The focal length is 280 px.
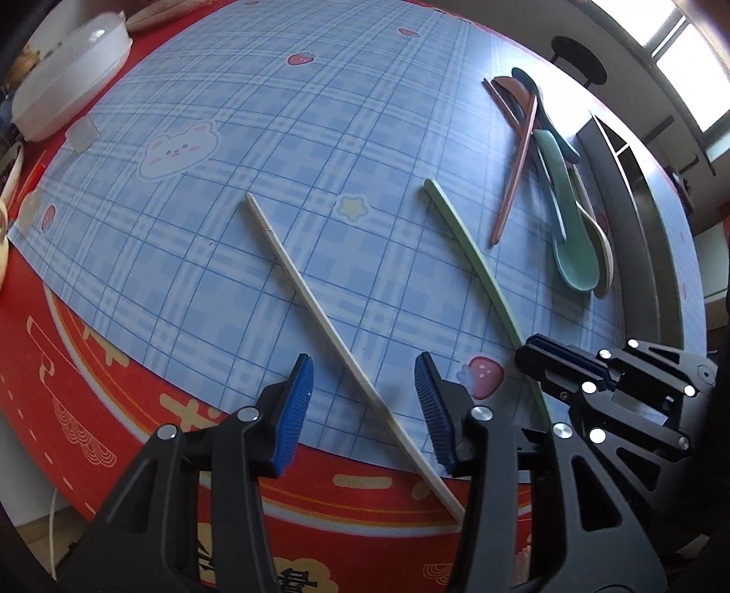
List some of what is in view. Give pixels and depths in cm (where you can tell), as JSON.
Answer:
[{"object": "white chopstick", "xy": [320, 310], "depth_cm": 13.2}, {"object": "red tablecloth", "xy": [91, 356]}]

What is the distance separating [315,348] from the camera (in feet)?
0.434

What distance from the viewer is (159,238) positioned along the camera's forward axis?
0.432 ft

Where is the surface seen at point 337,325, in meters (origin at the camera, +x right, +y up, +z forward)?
(-0.013, -0.016, 0.137)

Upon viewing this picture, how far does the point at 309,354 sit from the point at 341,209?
8.0 centimetres

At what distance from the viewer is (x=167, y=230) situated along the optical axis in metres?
0.134

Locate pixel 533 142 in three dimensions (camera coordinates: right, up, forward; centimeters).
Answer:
(14.4, 12.9, 18.4)

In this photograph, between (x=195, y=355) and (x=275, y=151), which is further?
(x=275, y=151)

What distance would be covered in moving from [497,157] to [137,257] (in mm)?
262

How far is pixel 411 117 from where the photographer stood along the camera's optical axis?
18.2 cm

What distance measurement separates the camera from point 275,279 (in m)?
0.137

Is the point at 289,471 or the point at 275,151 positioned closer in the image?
the point at 289,471

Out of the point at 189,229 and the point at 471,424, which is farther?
the point at 189,229

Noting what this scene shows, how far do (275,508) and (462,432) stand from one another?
0.108 m

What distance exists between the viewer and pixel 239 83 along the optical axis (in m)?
0.171

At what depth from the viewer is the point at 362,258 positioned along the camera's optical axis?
0.147m

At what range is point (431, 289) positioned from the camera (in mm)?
149

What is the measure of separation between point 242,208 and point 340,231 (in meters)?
0.058
